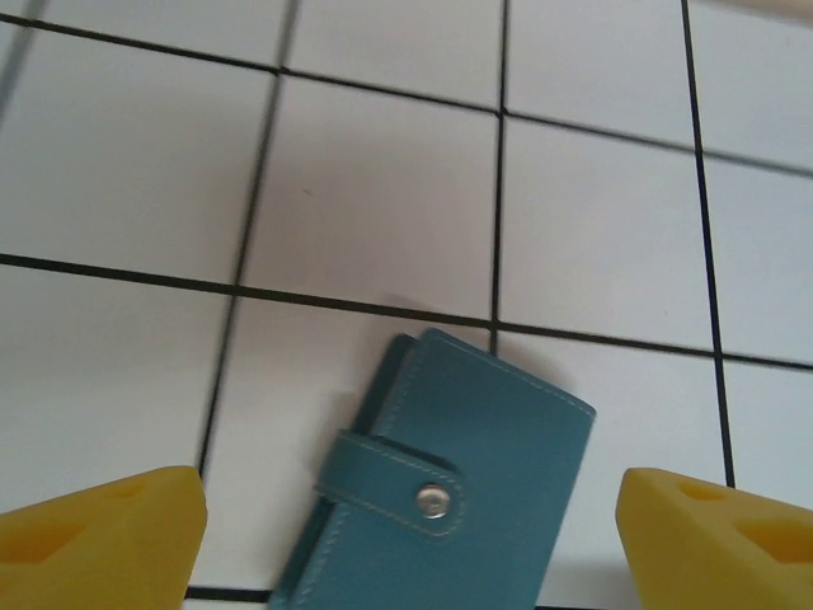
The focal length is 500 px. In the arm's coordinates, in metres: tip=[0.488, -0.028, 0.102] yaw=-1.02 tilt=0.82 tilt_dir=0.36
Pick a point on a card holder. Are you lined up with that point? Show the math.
Card holder: pixel (445, 488)
Going straight down, the gripper lands at: (368, 488)
Error right in the image ≈ 0.023 m
Error up in the image ≈ 0.000 m
Image right, in the arm's axes = (cos(yaw), sin(yaw)) = (cos(-1.02), sin(-1.02)) = (0.523, -0.852)
Image up, in the arm's axes = (-sin(yaw), cos(yaw)) = (0.852, 0.523)
Move = error right * image right + error up * image up = 0.023 * (0.523, -0.852) + 0.000 * (0.852, 0.523) = (0.012, -0.020) m
Target = tip + move = (0.488, -0.028) + (0.012, -0.020) = (0.500, -0.048) m
Length of the move = sqrt(0.012^2 + (-0.020)^2) = 0.023 m
Lined up (within 0.02 m)? 0.023 >= 0.02, so no
